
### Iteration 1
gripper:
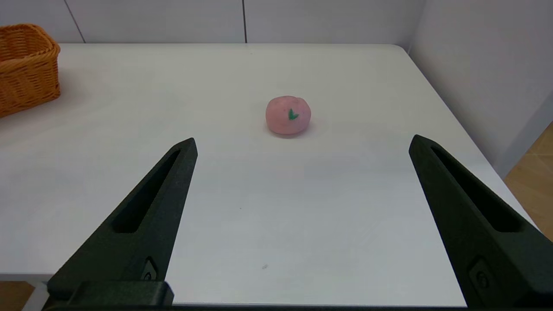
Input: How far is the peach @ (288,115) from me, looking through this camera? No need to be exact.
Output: 37 cm
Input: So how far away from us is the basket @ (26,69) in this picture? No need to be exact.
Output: 43 cm
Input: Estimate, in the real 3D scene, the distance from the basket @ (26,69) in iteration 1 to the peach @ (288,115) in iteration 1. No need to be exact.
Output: 41 cm
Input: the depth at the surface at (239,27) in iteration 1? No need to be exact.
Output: 64 cm

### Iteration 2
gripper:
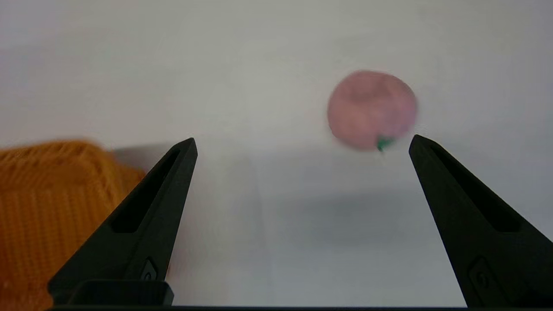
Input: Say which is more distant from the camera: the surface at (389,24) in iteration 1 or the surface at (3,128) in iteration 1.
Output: The surface at (389,24) in iteration 1
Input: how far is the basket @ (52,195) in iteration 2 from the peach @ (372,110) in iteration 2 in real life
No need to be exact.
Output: 35 cm
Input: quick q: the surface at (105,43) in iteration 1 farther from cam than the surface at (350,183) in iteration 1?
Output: Yep
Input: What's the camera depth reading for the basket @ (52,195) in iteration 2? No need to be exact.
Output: 31 cm
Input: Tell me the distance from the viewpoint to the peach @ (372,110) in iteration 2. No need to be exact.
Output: 21 cm
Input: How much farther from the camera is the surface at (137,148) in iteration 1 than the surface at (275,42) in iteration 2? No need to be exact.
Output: 12 cm
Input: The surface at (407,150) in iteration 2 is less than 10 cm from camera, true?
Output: Nope
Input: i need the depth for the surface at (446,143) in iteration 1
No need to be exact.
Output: 38 cm
